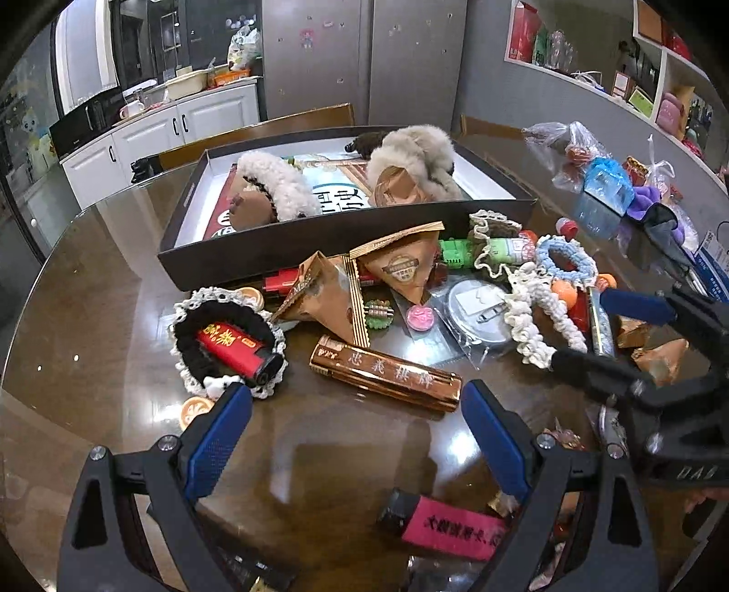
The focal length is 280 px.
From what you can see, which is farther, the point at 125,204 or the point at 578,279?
the point at 125,204

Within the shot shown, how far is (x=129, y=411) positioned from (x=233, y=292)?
0.11 metres

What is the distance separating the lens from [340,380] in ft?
0.49

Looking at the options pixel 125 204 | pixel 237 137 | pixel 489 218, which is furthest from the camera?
pixel 237 137

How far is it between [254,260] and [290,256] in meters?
0.02

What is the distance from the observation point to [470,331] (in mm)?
162

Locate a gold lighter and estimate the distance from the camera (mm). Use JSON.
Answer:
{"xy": [387, 374], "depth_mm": 138}

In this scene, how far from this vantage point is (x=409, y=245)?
163 mm

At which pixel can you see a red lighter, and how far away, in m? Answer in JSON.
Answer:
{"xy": [233, 346], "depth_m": 0.135}

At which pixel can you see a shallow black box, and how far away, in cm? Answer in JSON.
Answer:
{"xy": [319, 237], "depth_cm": 18.0}

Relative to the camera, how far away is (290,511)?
0.10m

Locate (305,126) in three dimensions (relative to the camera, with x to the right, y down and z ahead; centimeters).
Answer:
(-10.3, -35.4, 46.6)

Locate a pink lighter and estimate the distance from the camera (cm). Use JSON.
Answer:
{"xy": [456, 524], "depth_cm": 9.2}

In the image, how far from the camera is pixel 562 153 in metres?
0.53

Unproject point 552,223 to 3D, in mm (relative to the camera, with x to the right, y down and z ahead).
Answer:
(235, -100, 268)

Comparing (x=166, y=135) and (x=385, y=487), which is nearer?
(x=385, y=487)

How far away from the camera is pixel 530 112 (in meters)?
0.76

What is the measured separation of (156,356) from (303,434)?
0.373 feet

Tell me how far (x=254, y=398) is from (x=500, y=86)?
1389 mm

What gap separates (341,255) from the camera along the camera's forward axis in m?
0.18

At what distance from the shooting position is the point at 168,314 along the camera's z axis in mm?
173
